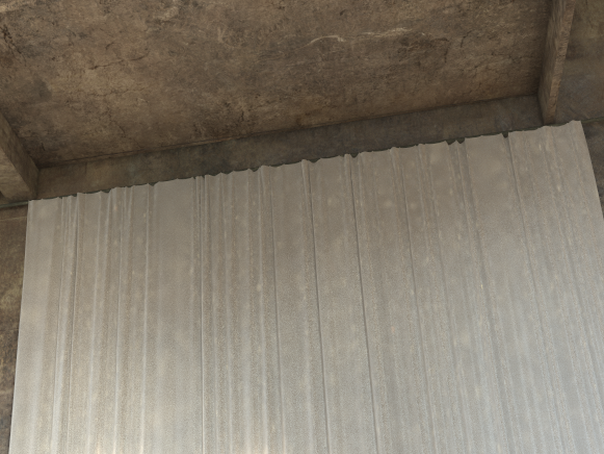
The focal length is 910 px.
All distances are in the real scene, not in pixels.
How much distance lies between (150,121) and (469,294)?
16.5ft

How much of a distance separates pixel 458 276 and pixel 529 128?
2.41 m

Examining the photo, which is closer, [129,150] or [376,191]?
[376,191]

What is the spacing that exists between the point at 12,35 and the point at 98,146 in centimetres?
228

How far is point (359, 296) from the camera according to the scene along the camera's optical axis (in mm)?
11765

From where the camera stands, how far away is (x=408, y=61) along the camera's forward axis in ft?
41.1

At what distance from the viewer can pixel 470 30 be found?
39.9 ft

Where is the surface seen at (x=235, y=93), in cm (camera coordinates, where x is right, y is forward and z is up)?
(-91, 1276, 176)

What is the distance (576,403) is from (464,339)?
4.90 ft

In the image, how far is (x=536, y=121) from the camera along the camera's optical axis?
13.0 meters

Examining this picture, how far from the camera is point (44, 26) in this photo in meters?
11.5

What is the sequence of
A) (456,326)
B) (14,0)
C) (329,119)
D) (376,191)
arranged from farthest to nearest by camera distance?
(329,119)
(376,191)
(456,326)
(14,0)

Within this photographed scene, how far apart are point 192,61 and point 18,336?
434cm

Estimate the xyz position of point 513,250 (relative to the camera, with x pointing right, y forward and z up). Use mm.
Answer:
(2631, 11808, -315)

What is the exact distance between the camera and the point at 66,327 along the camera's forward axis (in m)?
12.0

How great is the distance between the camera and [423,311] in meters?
11.5

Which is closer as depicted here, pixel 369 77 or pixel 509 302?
pixel 509 302

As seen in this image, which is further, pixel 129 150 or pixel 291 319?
pixel 129 150

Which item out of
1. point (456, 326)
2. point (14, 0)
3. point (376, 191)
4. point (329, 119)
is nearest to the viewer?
point (14, 0)

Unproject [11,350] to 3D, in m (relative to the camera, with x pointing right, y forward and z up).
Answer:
(-3.97, 12.19, -1.65)

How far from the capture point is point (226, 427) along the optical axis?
11.0 m

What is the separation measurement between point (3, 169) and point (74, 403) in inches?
141

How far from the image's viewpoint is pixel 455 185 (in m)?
12.5
